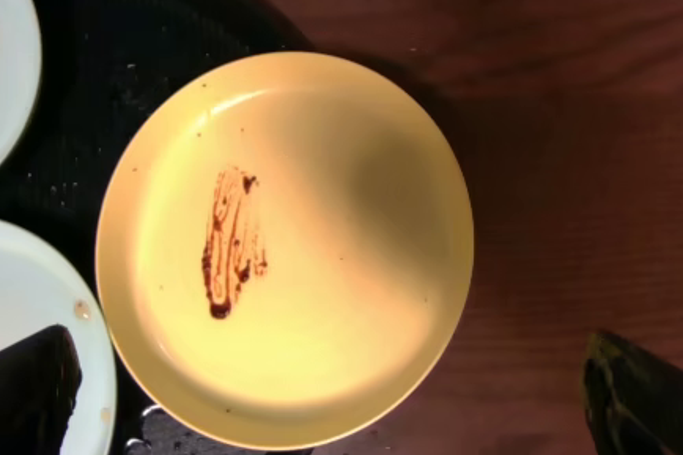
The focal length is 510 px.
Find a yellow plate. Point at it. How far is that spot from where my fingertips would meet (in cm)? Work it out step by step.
Where the fingertips would meet: pixel (321, 374), depth ≈ 9.5 cm
Yellow plate: pixel (287, 230), depth ≈ 26.0 cm
Forward = object depth - fingertip depth = 26.0 - 9.5 = 16.5 cm
Right of the fingertips ≈ -1.8 cm
Down from the fingertips ≈ -1.3 cm
Straight-line distance = √(forward² + right² + down²) = √(16.5² + (-1.8)² + (-1.3)²) = 16.6 cm
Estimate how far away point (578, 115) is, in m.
0.283
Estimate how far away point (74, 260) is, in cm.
27.7
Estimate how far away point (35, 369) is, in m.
0.082
